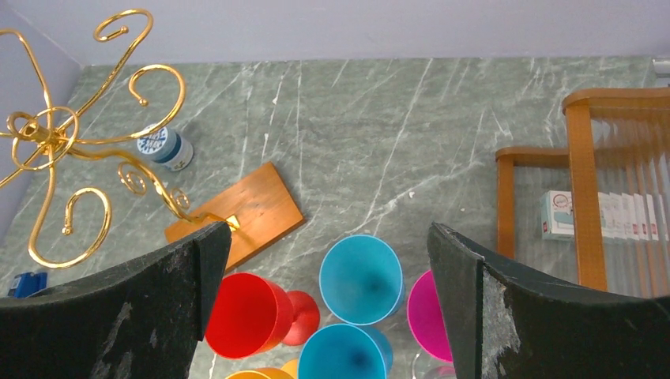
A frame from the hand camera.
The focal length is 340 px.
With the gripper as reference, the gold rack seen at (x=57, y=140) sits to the left.
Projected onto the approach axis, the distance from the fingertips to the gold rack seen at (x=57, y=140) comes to 11.4 centimetres.
